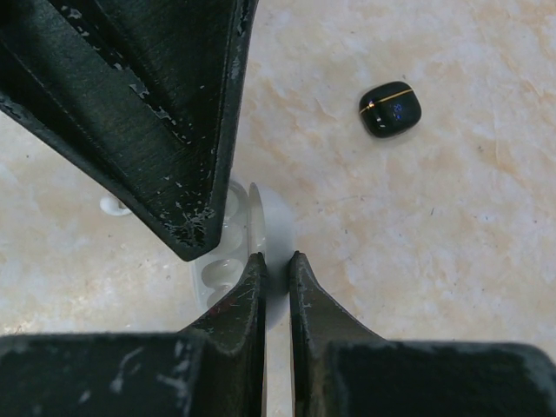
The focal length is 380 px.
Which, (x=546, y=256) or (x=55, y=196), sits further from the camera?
(x=546, y=256)

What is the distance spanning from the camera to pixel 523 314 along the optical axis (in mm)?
331

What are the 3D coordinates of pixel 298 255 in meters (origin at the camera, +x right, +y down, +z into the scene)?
(0.008, 0.017, 0.137)

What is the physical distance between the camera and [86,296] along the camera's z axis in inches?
10.65

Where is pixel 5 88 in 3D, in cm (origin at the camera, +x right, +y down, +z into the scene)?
(-5.7, -2.5, 8.0)

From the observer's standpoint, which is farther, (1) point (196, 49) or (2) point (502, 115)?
(2) point (502, 115)

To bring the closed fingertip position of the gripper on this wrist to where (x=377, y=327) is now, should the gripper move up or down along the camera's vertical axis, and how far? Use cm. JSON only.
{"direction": "down", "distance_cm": 7.6}

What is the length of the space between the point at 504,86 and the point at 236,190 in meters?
0.36

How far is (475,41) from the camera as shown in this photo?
373 millimetres

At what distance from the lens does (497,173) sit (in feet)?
1.15

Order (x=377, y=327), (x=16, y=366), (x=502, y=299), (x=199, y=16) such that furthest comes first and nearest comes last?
1. (x=502, y=299)
2. (x=377, y=327)
3. (x=199, y=16)
4. (x=16, y=366)

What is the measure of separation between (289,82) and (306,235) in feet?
0.44

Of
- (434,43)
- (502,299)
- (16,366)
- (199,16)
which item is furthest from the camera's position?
(434,43)

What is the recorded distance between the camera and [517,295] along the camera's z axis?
1.092 feet

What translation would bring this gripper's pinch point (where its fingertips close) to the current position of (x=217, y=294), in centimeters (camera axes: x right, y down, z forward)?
(-2.6, 1.4, 0.5)

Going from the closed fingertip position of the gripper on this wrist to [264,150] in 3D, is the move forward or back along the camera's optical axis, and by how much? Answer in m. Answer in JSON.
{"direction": "forward", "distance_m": 0.164}

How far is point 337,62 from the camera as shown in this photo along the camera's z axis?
34.0 centimetres

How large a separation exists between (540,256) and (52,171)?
1.400ft

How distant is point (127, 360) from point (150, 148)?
6.9 cm

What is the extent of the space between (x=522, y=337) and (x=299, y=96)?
0.964ft

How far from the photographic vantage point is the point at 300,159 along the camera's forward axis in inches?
12.47

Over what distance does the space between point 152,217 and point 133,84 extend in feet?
0.12

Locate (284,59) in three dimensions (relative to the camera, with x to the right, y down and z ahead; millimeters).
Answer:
(6, -131, 330)

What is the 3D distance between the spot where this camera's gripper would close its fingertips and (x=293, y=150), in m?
0.18

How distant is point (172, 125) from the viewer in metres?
0.09

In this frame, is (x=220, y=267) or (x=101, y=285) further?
(x=101, y=285)

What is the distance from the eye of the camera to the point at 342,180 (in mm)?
321
